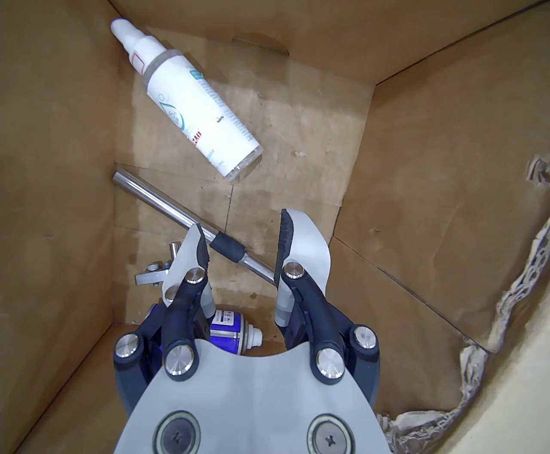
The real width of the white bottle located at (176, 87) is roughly 3.9cm.
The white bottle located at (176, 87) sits 14.3cm from the camera.
